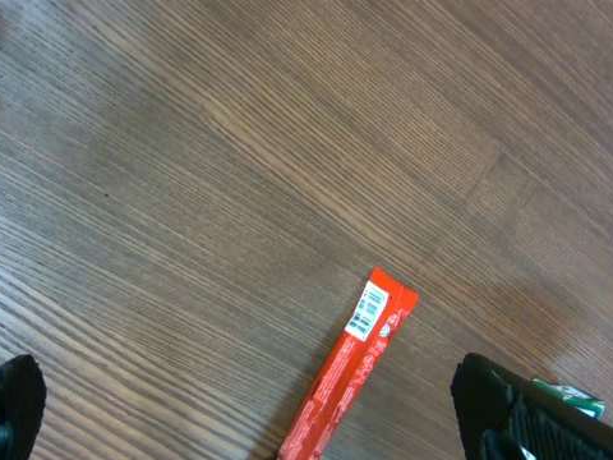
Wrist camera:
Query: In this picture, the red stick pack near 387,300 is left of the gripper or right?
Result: Right
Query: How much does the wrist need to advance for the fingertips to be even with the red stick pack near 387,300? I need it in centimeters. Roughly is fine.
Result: 14 centimetres
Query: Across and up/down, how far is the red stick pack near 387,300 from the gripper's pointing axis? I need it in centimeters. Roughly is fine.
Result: Right: 8 centimetres, then down: 8 centimetres
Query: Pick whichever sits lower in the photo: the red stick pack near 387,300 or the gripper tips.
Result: The gripper tips
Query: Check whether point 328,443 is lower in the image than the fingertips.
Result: Yes
